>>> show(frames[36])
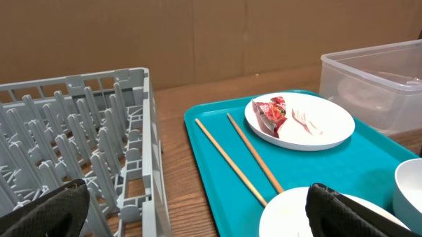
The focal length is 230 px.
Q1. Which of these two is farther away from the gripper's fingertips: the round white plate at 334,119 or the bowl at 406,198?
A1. The round white plate.

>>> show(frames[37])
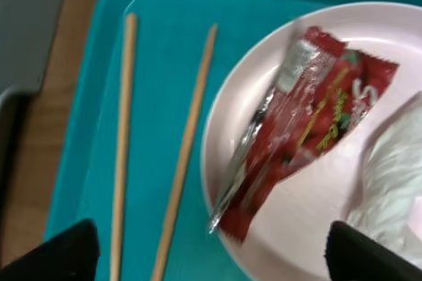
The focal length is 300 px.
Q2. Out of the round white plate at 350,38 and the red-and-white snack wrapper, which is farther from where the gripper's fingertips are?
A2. The round white plate.

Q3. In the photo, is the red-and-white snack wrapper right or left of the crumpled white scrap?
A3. Left.

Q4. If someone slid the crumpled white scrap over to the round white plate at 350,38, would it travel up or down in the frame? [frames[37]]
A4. Up.

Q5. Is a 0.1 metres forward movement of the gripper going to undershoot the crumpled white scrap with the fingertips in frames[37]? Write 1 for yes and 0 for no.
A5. 0

